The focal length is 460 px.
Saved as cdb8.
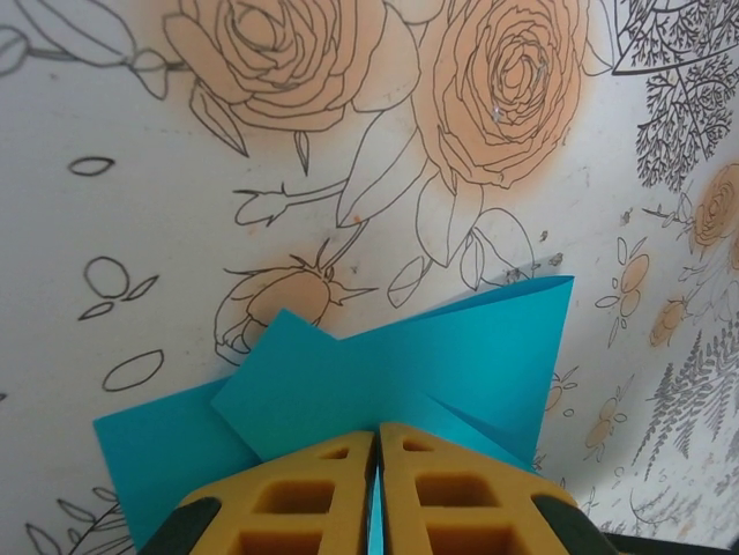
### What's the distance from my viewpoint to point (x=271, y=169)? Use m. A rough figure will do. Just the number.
0.06

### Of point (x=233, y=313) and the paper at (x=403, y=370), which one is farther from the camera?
paper at (x=403, y=370)

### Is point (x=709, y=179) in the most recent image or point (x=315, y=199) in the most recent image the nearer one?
point (x=315, y=199) in the most recent image

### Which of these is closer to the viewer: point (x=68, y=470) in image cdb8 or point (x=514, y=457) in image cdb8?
point (x=68, y=470) in image cdb8

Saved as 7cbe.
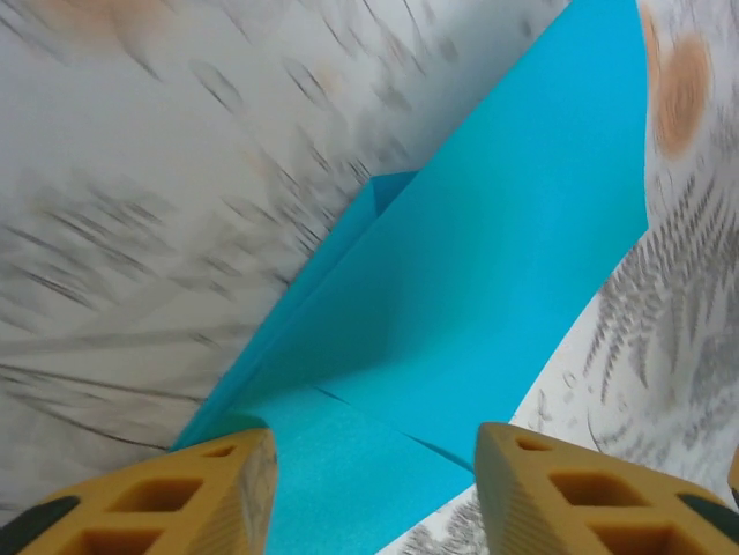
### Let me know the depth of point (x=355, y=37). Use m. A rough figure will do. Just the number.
0.08

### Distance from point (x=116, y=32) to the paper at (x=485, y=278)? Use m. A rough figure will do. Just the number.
0.09

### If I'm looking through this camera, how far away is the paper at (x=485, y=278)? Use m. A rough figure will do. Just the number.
0.12

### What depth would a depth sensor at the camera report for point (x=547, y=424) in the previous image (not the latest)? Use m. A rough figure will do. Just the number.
0.13

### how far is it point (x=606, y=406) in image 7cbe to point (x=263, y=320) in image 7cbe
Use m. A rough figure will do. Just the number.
0.17

